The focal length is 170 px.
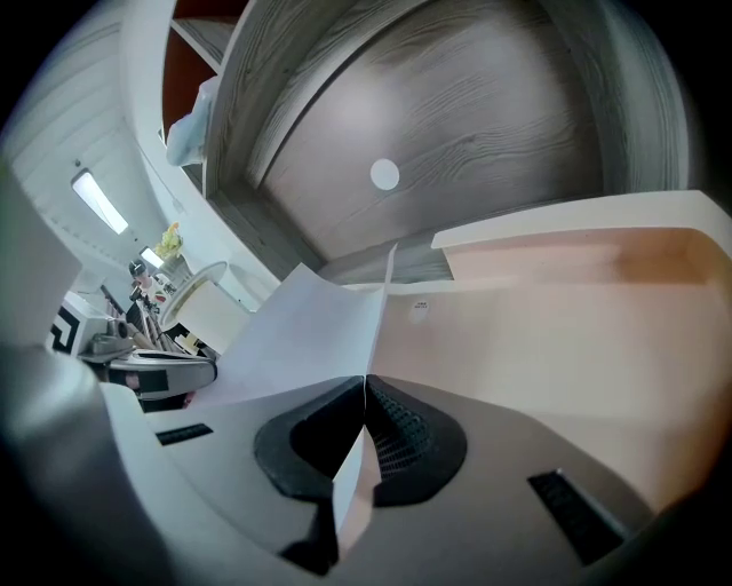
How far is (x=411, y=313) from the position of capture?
164 millimetres

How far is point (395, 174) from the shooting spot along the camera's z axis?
0.232m

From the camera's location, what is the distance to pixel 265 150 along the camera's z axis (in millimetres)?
266

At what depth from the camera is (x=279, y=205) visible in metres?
0.394

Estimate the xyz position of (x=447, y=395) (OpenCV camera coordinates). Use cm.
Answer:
(4.4, 5.5, 7.8)

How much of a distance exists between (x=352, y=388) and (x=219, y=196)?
1.622 ft

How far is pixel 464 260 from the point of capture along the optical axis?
5.29 inches

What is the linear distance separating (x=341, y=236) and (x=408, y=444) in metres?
0.389

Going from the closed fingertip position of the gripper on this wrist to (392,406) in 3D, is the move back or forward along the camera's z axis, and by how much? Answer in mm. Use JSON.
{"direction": "back", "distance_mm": 29}

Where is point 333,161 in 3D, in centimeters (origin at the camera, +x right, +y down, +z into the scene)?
(-5.5, -22.5, 25.5)

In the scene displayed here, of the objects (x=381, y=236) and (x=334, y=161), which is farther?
(x=381, y=236)

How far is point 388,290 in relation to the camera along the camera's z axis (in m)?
0.207

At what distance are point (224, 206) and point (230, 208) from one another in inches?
0.60

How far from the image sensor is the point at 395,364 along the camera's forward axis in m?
0.138

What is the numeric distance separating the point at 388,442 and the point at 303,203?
43.1cm

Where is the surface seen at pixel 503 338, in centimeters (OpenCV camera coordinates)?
(9.5, 3.2, 9.7)

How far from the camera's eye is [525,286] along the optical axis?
0.107 meters

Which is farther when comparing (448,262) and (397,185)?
(397,185)

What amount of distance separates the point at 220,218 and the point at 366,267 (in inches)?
14.43

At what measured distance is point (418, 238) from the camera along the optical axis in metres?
0.273

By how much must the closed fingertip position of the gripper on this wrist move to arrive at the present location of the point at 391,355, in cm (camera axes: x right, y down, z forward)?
(3.0, 0.3, 3.9)

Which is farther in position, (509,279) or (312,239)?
(312,239)

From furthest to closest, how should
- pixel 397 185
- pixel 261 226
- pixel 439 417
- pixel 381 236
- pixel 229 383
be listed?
1. pixel 261 226
2. pixel 381 236
3. pixel 397 185
4. pixel 229 383
5. pixel 439 417

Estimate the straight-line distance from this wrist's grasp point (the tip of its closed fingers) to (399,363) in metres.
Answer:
0.047

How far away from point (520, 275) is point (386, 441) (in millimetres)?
155

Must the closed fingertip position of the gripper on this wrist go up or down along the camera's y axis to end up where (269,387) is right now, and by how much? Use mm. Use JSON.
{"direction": "down", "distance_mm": 46}

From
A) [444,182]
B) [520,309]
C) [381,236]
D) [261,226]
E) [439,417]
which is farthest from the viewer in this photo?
[261,226]
